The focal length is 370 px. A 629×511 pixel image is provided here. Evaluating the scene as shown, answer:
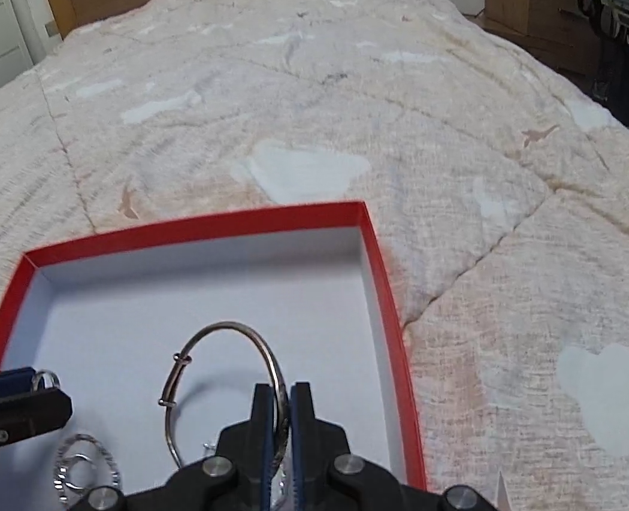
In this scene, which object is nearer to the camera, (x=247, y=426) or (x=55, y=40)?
(x=247, y=426)

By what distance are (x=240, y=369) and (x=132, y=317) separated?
7.2 cm

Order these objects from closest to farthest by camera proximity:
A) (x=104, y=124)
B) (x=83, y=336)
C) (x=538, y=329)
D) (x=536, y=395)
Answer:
(x=536, y=395) → (x=538, y=329) → (x=83, y=336) → (x=104, y=124)

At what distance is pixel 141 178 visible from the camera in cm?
27.5

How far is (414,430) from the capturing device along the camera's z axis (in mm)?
108

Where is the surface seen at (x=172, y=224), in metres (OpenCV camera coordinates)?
(-0.072, -0.017, 0.179)

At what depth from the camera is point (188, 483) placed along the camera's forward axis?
64 mm

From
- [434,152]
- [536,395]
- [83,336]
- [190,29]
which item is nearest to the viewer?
[536,395]

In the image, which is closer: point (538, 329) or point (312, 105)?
point (538, 329)

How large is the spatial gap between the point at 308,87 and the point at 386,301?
33.3 cm

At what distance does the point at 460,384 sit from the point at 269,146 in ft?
0.748

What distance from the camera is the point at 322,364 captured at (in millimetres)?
162

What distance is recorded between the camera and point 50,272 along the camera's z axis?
18.5 centimetres

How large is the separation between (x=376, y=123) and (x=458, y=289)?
0.185 meters

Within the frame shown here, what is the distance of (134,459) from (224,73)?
1.622 feet

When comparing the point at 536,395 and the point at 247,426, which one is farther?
the point at 536,395

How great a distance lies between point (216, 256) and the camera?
0.630 feet

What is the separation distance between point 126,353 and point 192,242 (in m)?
0.069

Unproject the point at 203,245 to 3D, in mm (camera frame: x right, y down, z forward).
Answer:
(-58, -6, 188)

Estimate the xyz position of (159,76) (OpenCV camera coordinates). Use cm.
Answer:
(-24.4, -30.1, 51.7)

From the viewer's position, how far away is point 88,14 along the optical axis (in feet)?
3.981

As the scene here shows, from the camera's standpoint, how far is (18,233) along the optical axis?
25.3cm

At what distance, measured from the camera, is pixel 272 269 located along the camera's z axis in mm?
197
